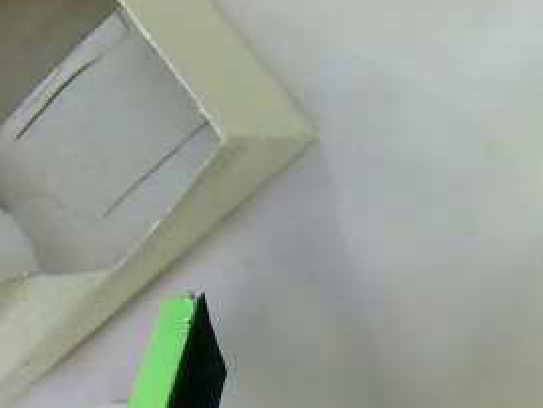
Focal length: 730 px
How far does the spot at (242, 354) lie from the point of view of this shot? 10.1 inches
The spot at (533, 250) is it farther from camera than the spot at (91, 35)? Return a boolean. false
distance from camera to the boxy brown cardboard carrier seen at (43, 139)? 10.8 inches
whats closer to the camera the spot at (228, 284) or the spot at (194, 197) the spot at (194, 197)
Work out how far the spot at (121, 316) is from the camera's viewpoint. 10.6 inches
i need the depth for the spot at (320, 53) 9.5 inches
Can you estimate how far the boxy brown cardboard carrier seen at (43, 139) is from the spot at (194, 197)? 4.3 inches
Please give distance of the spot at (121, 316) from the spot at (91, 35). 4.1 inches
